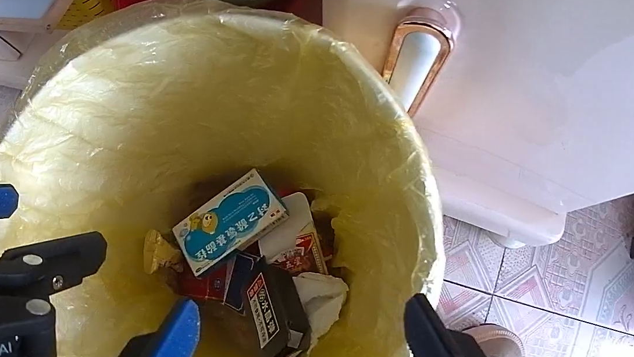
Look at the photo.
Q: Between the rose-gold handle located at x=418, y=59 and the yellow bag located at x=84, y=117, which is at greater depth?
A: yellow bag
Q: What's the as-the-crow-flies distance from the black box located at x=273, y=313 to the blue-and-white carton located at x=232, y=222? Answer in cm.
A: 10.0
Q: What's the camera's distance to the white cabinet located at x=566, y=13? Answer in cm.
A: 9.9
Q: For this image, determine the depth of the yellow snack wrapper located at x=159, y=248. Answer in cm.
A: 31.6
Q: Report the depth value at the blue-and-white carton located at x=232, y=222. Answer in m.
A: 0.343
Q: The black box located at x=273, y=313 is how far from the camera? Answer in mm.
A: 291
